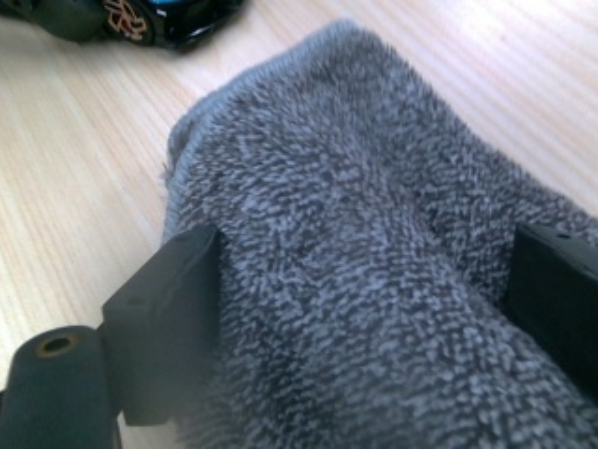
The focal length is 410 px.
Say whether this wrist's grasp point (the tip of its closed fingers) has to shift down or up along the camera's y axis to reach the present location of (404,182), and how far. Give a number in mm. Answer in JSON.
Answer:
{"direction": "up", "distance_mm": 20}

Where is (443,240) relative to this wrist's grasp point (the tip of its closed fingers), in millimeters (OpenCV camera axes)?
(18, -5, -14)

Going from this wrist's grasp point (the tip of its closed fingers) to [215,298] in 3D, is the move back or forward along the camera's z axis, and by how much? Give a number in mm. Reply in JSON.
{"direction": "back", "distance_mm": 24}

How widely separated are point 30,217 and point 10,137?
36 millimetres

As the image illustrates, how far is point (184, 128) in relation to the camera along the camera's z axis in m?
0.12

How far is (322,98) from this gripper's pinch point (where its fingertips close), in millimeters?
49

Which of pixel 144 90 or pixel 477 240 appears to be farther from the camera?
pixel 144 90

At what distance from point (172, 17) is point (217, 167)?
0.08 m

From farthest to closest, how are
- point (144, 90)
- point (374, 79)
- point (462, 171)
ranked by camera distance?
point (144, 90)
point (374, 79)
point (462, 171)

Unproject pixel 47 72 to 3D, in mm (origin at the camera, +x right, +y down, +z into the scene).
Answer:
(-95, -58, 161)

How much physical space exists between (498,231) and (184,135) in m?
0.09

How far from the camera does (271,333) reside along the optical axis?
0.268ft

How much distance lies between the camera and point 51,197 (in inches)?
5.32

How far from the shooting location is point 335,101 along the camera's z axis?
122 millimetres

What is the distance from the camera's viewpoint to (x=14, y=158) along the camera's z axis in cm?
14.3

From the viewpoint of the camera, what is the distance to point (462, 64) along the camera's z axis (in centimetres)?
14.8

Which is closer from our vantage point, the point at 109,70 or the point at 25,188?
the point at 25,188

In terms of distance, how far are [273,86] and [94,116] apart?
7.1 centimetres

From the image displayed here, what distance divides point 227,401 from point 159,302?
0.03m

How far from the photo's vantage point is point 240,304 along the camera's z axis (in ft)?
0.29

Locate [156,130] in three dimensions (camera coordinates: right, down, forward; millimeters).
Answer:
(-49, -33, 145)

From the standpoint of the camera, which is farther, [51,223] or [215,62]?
[215,62]

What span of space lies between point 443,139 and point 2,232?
0.14 meters

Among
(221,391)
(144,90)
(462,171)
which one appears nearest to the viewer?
(221,391)

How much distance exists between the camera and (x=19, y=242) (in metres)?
0.13

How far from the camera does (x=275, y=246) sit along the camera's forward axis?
8.9 cm

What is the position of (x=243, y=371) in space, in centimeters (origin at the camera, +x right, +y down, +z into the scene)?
(-1.1, 2.9, 8.2)
